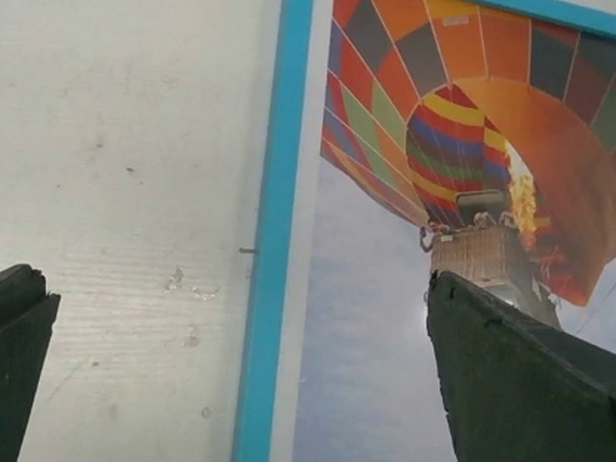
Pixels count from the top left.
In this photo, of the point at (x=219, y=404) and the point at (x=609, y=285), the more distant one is the point at (x=609, y=285).
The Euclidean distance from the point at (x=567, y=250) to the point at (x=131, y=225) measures 33.4 centimetres.
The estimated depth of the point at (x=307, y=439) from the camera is 42.6 centimetres.
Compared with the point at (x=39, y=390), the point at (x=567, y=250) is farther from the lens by 13.0 centimetres.
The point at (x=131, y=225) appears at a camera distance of 42.5 centimetres.
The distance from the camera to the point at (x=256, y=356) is 42.5 centimetres.
